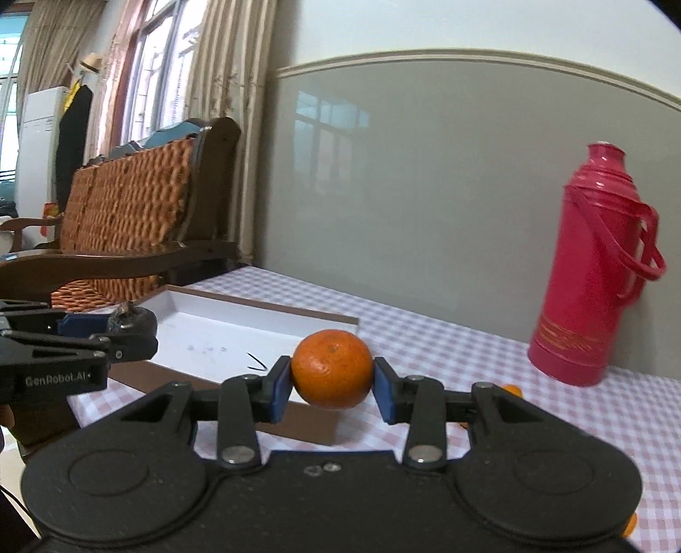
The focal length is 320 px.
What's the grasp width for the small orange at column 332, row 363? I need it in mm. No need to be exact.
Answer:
34 mm
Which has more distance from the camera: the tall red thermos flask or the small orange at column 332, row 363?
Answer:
the tall red thermos flask
